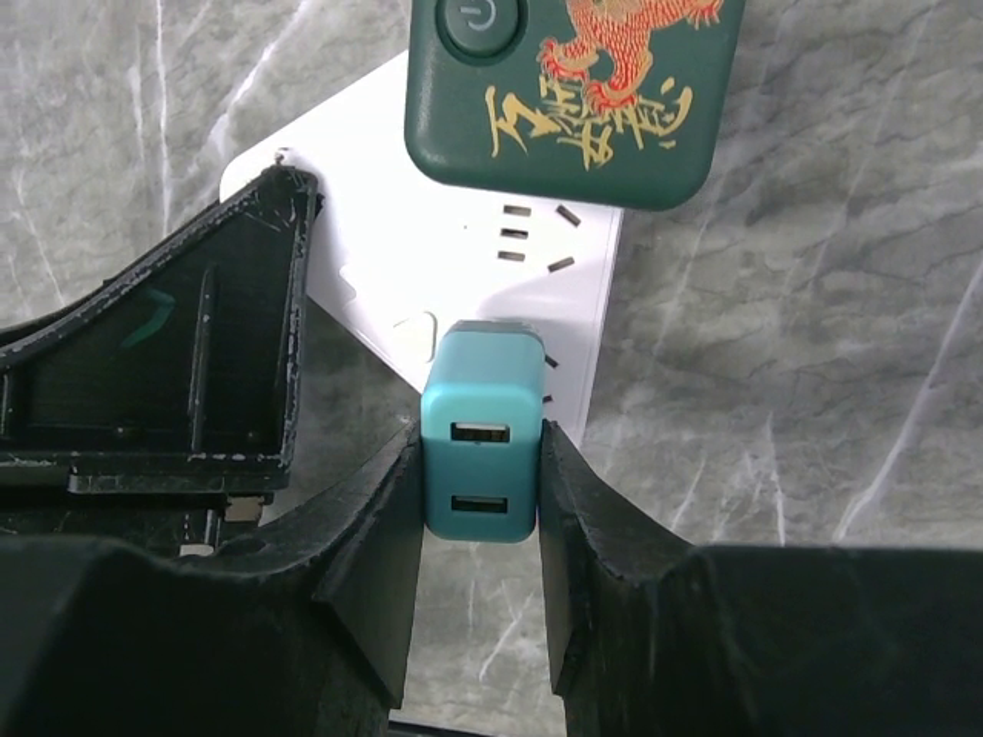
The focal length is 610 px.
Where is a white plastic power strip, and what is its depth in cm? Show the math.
Position in the image: (415, 254)
Edges: (282, 129), (597, 356)
Span in the image = √((597 - 282)² + (356 - 129)²) = 388 px
True span ≈ 11.1 cm
Depth = focal length · true span / span in the image = 610 · 11.1 / 388 = 17.5 cm
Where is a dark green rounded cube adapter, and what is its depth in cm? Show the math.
Position in the image: (589, 100)
Edges: (408, 87), (723, 106)
Span in the image = √((723 - 408)² + (106 - 87)²) = 316 px
True span ≈ 6.2 cm
Depth = focal length · true span / span in the image = 610 · 6.2 / 316 = 12.0 cm
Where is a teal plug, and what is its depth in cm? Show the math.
Position in the image: (486, 384)
Edges: (421, 428), (541, 434)
Span in the image = √((541 - 421)² + (434 - 428)²) = 120 px
True span ≈ 2.6 cm
Depth = focal length · true span / span in the image = 610 · 2.6 / 120 = 13.2 cm
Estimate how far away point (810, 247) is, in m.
0.18
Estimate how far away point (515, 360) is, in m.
0.14
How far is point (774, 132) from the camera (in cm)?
17.4
